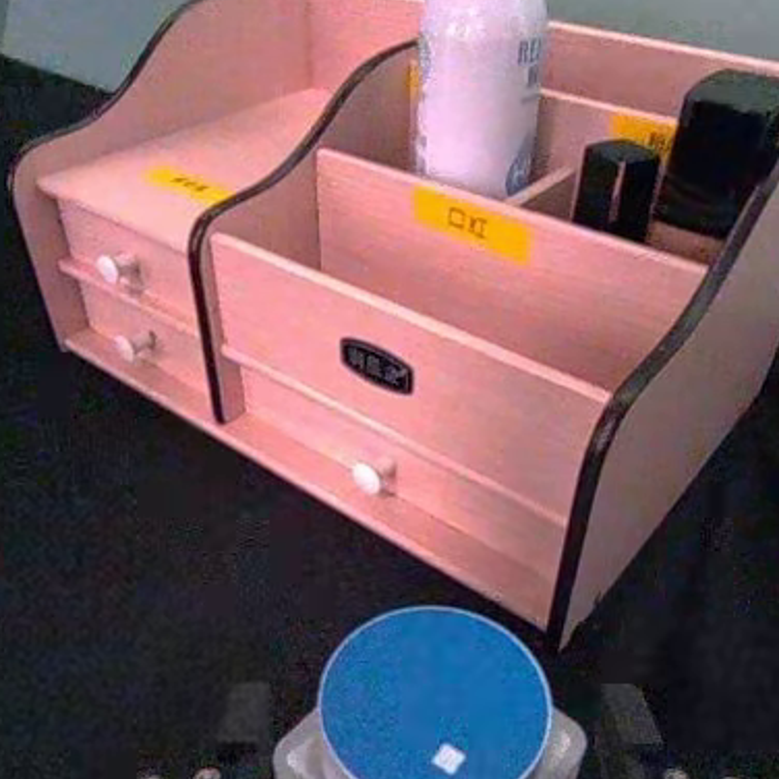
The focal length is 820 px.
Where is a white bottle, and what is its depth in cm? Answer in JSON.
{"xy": [487, 15], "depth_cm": 26.3}
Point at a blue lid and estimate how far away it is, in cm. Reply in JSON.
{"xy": [436, 709], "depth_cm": 18.2}
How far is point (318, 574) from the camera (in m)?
0.288
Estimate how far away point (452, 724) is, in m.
0.179
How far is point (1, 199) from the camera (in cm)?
52.6
